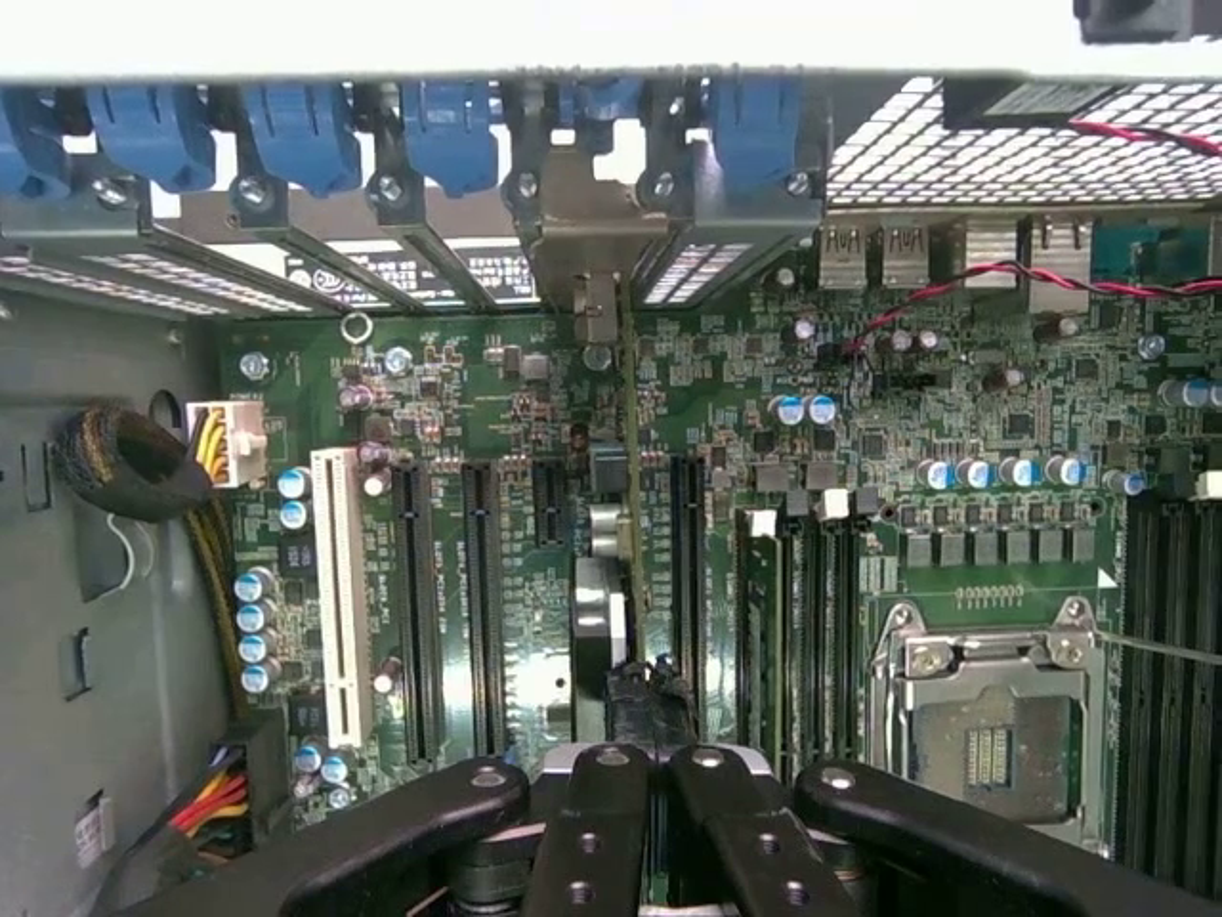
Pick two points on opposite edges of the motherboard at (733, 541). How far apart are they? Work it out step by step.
Real size ≈ 27.5 cm
Endpoints: (234, 523), (1129, 557)
Size in pixels = √((1129 − 234)² + (557 − 523)²) = 896 px
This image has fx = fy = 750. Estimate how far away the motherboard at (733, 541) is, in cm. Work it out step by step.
Distance = focal length × real size / size in pixels = 750 × 27.5 / 896 = 23.0 cm
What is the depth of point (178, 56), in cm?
7.0
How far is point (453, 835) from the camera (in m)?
0.090
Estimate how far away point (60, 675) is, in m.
0.160
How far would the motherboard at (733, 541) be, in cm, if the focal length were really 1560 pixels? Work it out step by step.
Distance = focal length × real size / size in pixels = 1560 × 27.5 / 896 = 47.9 cm
